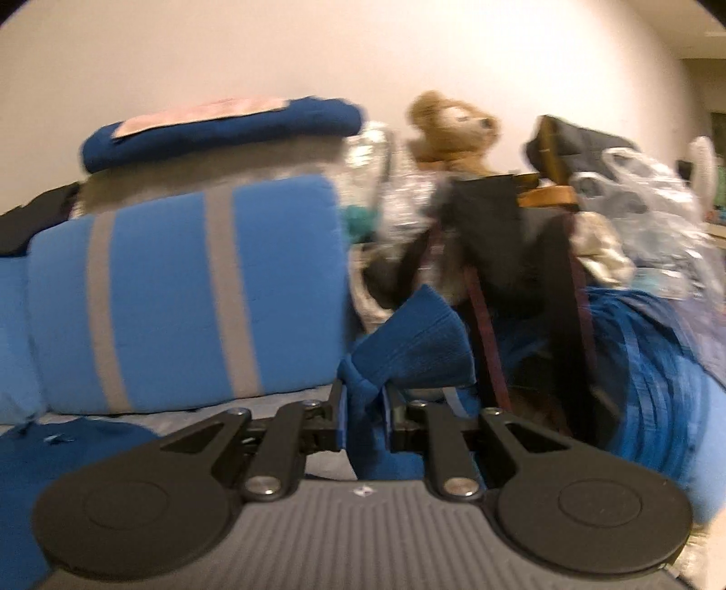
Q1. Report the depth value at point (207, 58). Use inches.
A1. About 23.0 in.

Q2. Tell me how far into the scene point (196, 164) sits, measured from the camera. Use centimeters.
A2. About 52.2 cm.

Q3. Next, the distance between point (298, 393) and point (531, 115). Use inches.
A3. About 45.1 in.

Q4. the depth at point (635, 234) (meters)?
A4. About 0.510 m.

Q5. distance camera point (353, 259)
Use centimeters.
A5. About 53.0 cm.

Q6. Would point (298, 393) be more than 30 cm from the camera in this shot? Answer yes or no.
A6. Yes.

